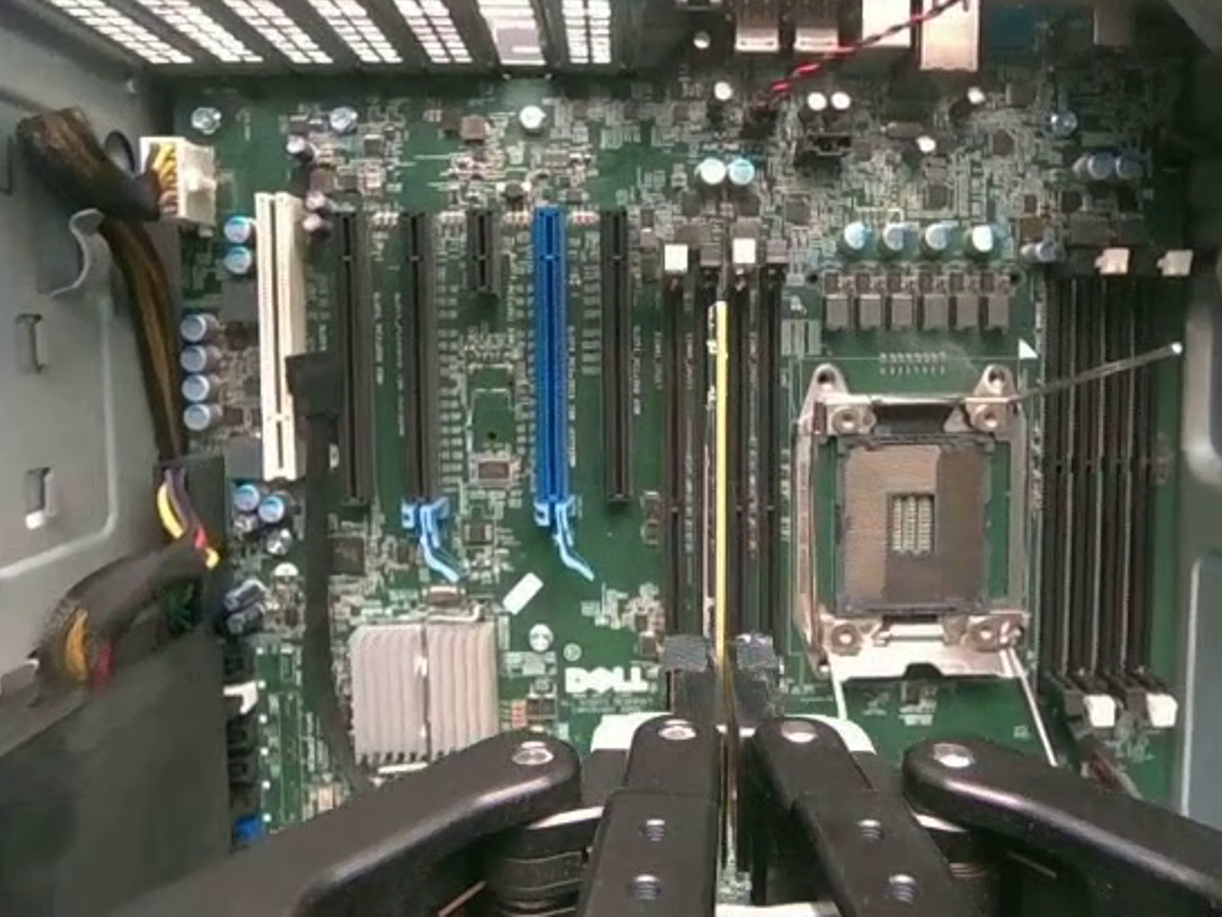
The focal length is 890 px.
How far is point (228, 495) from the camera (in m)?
0.278
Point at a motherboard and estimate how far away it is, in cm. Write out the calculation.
Pixel: (692, 342)
Edge pixels: (195, 432), (1178, 400)
Size in pixels = √((1178 - 195)² + (432 - 400)²) = 984 px
True size ≈ 32.1 cm
Distance from the camera = focal length · true size / size in pixels = 890 · 32.1 / 984 = 29.0 cm
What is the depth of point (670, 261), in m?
0.262
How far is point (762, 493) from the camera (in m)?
0.285
